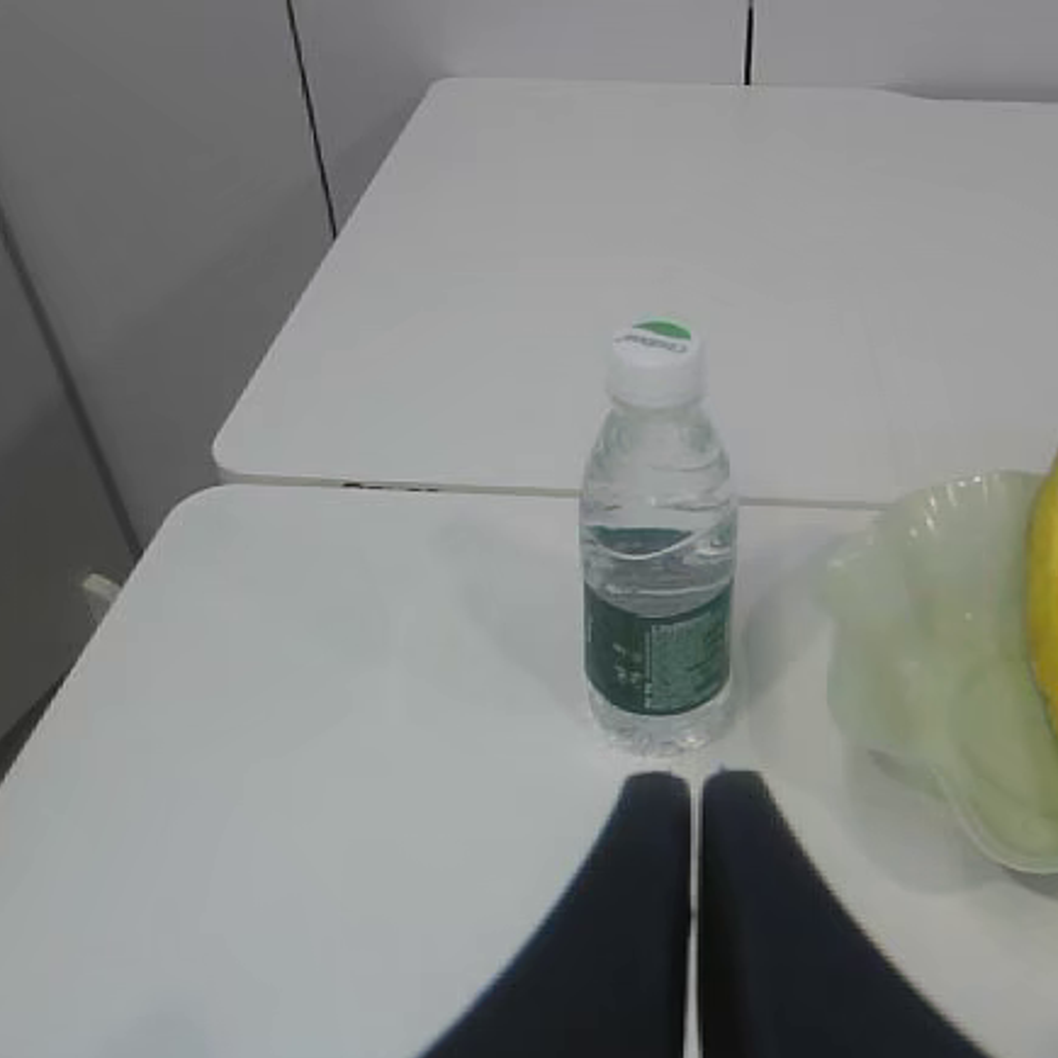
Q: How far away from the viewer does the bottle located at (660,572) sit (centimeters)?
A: roughly 42 cm
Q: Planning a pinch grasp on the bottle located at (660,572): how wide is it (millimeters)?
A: roughly 55 mm
